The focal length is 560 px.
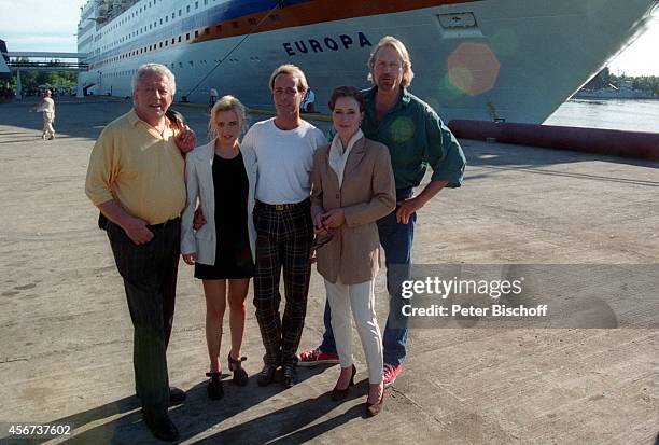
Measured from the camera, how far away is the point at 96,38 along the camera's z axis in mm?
64812

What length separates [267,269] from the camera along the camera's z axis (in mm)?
2809

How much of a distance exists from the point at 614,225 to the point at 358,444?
455cm

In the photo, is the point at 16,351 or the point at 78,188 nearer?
the point at 16,351

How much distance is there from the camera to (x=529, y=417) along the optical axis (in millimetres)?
2582

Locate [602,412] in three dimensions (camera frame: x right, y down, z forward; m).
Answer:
(1.28, 0.89, 2.61)

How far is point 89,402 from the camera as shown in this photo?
2.72 m

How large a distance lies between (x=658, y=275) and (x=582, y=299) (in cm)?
95

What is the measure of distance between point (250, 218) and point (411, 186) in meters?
0.87

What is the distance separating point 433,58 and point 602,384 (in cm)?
1256

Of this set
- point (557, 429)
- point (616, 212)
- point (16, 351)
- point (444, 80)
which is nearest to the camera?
point (557, 429)

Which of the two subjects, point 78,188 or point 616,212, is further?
point 78,188

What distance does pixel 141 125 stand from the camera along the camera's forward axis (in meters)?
2.49

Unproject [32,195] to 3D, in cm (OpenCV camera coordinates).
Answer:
(-402, -36, 756)

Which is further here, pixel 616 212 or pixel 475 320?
pixel 616 212

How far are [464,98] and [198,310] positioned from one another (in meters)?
12.4

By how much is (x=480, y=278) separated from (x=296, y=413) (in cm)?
225

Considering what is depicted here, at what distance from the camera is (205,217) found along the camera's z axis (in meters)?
2.71

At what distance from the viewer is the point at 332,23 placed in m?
15.5

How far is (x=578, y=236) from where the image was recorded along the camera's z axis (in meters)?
5.47

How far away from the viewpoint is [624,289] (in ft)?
13.6

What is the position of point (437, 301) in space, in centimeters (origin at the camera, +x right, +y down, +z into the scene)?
(79, 57, 405)

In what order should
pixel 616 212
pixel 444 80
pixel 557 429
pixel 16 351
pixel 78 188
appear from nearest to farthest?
pixel 557 429
pixel 16 351
pixel 616 212
pixel 78 188
pixel 444 80
